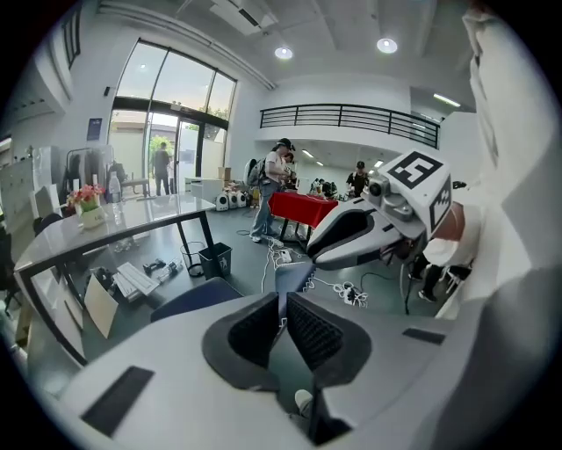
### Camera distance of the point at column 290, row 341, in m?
Approximately 0.728 metres.

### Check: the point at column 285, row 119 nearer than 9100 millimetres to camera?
Yep.

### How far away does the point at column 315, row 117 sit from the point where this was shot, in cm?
Maybe 364.5 centimetres.

